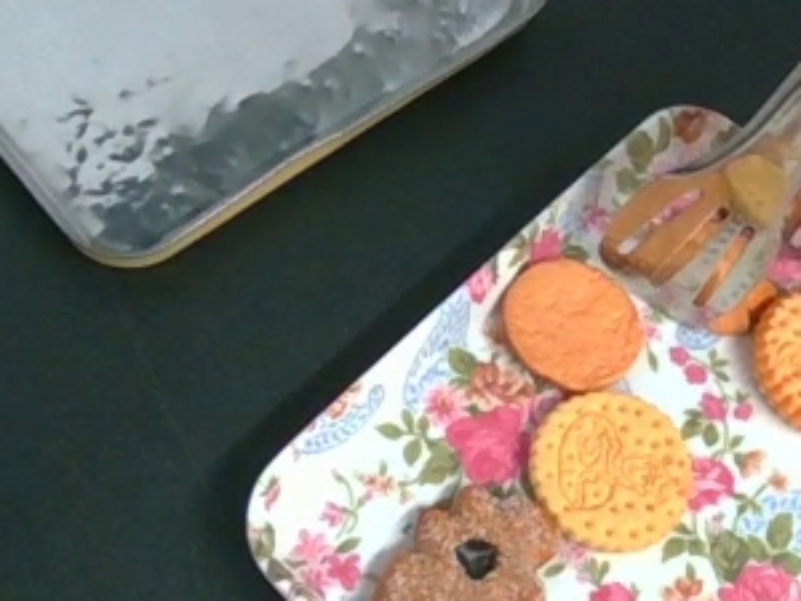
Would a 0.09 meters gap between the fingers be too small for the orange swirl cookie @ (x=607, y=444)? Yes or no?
no
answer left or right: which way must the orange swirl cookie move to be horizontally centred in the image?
left
